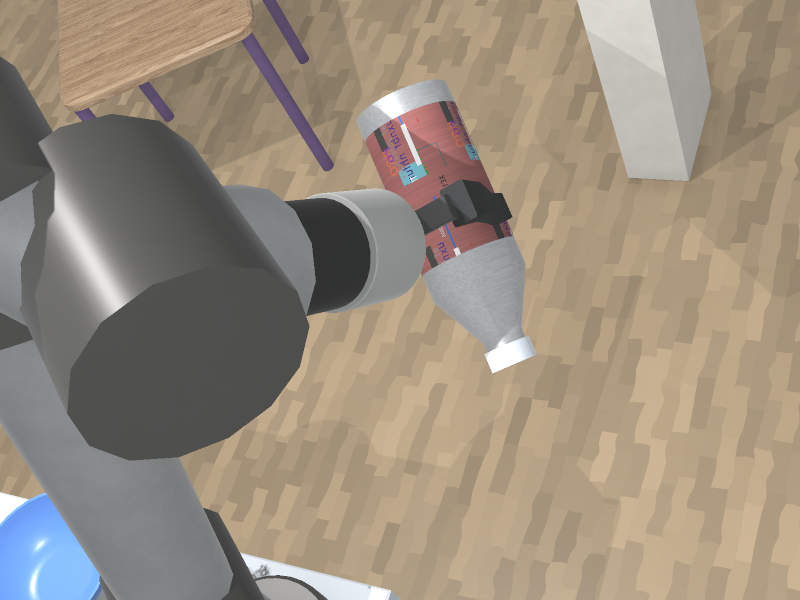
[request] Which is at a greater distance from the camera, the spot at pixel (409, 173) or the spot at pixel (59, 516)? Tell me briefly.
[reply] I think the spot at pixel (59, 516).
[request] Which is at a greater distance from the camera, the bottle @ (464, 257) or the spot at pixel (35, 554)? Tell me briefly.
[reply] I think the spot at pixel (35, 554).
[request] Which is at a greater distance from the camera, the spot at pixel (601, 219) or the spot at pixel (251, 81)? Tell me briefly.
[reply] I think the spot at pixel (251, 81).
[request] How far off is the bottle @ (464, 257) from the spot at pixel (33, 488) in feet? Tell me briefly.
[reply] Best guess: 6.3 feet.
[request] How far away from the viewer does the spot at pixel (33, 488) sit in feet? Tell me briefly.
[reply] The spot at pixel (33, 488) sits about 7.8 feet away.
